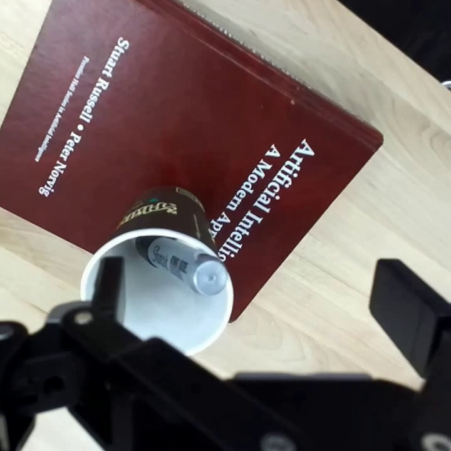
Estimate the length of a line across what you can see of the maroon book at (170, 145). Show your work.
True size ≈ 24.1 cm
Edges: (24, 72), (317, 219)
Size in pixels = √((317 − 24)² + (219 − 72)²) = 328 px
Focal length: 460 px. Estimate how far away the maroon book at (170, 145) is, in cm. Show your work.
Distance from the camera = focal length × true size ÷ size in pixels = 460 × 24.1 ÷ 328 = 33.8 cm
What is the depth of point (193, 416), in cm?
7.7
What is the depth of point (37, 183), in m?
0.357
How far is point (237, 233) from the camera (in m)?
0.365
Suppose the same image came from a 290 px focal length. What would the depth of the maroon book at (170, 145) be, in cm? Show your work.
Distance from the camera = focal length × true size ÷ size in pixels = 290 × 24.1 ÷ 328 = 21.3 cm
